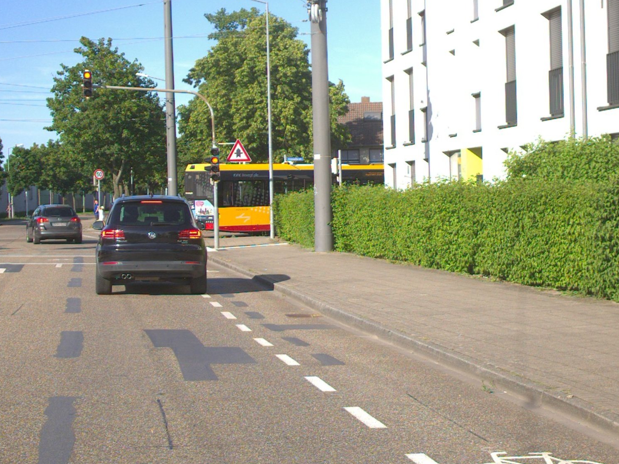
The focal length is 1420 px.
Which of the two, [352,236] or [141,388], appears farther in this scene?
[352,236]

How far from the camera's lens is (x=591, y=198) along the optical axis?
18.7 metres

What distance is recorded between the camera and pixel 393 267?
26.8 metres

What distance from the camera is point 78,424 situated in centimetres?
971

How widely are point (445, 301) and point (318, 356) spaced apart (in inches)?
203

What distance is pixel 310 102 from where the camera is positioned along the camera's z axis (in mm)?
78189

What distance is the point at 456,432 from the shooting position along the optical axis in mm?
9350

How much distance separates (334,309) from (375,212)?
45.9 feet

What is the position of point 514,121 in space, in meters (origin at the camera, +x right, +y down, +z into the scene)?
(4.99, -2.68, 34.61)

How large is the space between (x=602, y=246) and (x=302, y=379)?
7466mm

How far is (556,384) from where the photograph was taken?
35.7 feet

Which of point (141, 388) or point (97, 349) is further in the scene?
point (97, 349)

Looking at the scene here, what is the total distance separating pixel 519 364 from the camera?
40.3ft

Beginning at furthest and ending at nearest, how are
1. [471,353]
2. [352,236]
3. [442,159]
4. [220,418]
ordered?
[442,159], [352,236], [471,353], [220,418]

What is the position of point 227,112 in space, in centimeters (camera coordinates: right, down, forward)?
(-436, -626, 7490)

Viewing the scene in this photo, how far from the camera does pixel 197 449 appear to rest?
345 inches

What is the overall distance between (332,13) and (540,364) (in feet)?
83.3

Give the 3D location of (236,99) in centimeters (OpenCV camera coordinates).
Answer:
(-385, -693, 7478)

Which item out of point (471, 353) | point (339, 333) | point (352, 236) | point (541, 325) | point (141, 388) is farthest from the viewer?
point (352, 236)

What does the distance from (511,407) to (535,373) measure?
124 cm

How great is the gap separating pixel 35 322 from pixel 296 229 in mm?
30562

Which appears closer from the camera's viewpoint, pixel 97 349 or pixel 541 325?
pixel 97 349

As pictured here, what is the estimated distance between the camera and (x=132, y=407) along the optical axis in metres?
10.4
